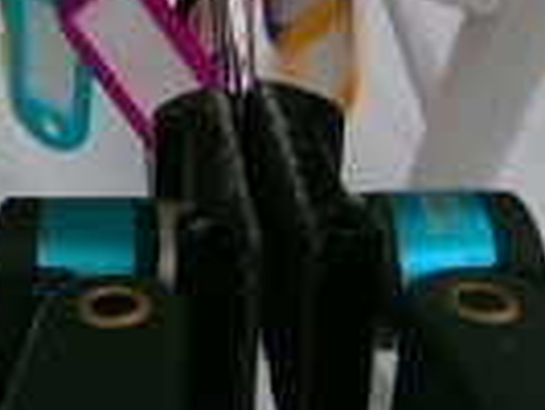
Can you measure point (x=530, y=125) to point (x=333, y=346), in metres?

0.254

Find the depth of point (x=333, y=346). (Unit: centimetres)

8.5

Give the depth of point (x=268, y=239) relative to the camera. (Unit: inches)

3.7

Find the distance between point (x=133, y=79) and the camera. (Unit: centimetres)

16.7

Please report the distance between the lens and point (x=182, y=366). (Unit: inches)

2.6

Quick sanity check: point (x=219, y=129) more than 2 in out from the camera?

yes

